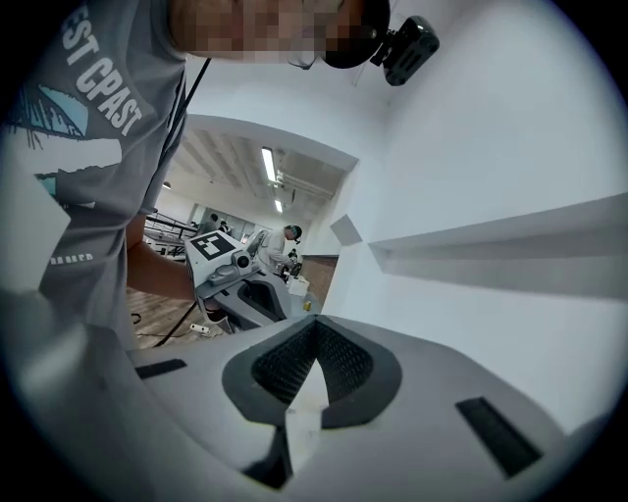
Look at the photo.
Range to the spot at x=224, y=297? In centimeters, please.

15.9 centimeters

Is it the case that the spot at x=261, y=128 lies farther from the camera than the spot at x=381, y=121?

no

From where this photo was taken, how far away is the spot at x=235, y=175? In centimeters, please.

397.7 centimeters

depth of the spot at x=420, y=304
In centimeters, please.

52.0 centimeters

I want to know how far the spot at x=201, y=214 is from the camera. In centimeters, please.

438.7 centimeters

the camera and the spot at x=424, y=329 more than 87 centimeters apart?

no

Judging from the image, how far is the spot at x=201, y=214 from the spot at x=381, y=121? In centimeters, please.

574.0 centimeters

